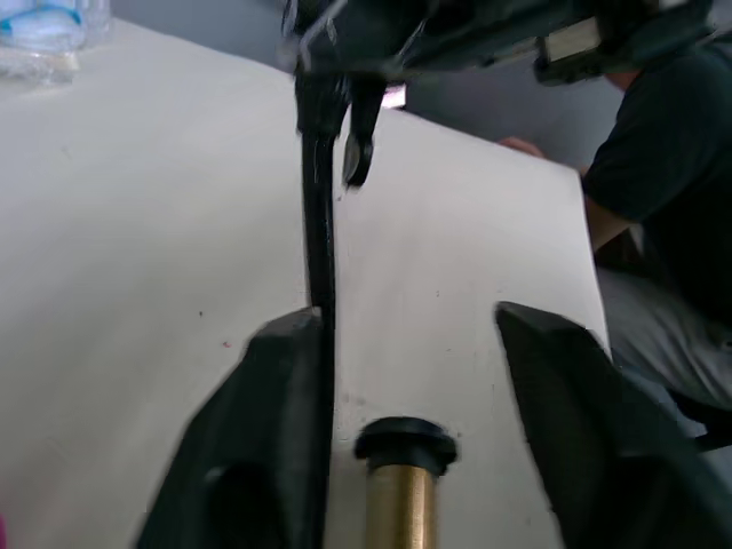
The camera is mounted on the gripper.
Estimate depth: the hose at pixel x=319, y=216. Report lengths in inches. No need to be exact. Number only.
4
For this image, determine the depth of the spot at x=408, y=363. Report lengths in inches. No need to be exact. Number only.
10
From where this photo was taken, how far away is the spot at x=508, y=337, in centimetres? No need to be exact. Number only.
10
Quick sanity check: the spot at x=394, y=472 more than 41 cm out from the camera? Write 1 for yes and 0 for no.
0
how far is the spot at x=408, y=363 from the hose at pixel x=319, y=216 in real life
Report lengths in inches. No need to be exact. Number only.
7
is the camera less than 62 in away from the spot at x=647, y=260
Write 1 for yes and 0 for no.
1
